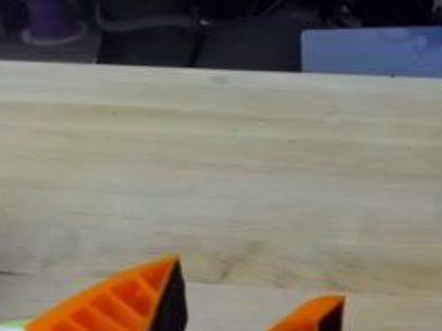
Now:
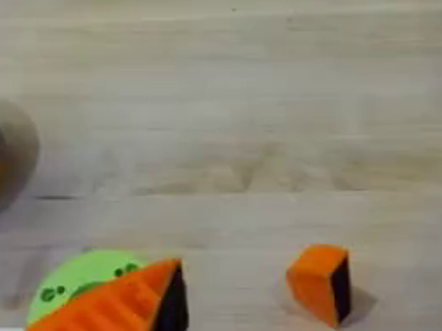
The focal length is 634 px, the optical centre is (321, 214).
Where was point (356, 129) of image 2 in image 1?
[353, 235]
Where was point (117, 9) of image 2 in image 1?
[116, 121]
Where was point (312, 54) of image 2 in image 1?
[312, 170]
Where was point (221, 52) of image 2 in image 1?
[215, 161]
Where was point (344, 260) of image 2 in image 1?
[338, 308]
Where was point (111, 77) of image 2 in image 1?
[95, 171]
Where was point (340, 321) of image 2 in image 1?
out of view
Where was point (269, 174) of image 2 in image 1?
[251, 269]
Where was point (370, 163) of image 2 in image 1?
[367, 268]
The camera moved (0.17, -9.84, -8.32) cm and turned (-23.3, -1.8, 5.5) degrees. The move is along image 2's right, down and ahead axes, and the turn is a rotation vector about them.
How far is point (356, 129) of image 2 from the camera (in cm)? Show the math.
In image 1: (353, 235)
Lens distortion: small
With the camera's turn undone = (353, 235) rotated by (23.3, 1.8, -5.5) degrees = (365, -39)
Shift in y = -39 - 129 = -168 px
Pixels from centre = -39 - 214 = -253 px
Depth = (focal length * move down - pixels from centre * move ahead) / shift = (634 * (-9.84) - (-253) * (-8.32)) / (-168) = (-6238.56 - 2104.96) / (-168) = -8343.52 / (-168) = 49.7 cm
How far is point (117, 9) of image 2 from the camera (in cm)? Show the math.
In image 1: (116, 121)
Lens distortion: small
With the camera's turn undone = (116, 121) rotated by (23.3, 1.8, -5.5) degrees = (86, -149)
Shift in y = -149 - 9 = -158 px
Pixels from centre = -149 - 214 = -363 px
Depth = (focal length * move down - pixels from centre * move ahead) / shift = (634 * (-9.84) - (-363) * (-8.32)) / (-158) = (-6238.56 - 3020.16) / (-158) = -9258.72 / (-158) = 58.6 cm
